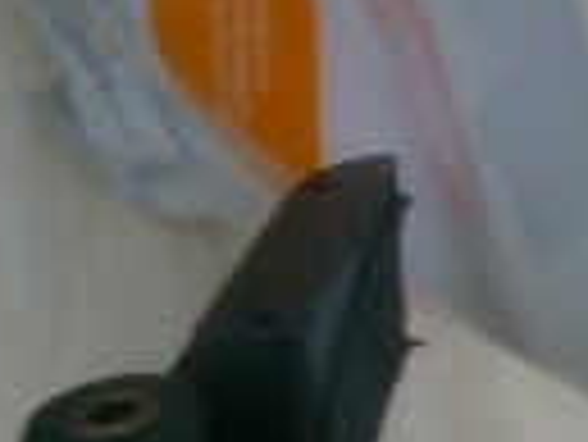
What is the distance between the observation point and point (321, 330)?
74 mm

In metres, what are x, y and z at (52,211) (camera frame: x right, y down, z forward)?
(-0.053, -0.003, 0.245)

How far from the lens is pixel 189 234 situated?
0.239m

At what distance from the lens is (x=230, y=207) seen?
0.777 feet

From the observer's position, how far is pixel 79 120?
25.2cm

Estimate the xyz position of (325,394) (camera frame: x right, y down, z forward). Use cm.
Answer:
(0.3, 1.2, 7.4)

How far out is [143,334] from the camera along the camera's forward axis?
232 mm

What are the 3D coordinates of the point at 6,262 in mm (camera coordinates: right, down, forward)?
(-61, 9, 242)

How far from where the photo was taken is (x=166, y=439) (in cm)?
6.8

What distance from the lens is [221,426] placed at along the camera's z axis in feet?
0.242

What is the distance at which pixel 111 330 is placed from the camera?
0.233 m

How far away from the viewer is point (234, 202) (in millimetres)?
236
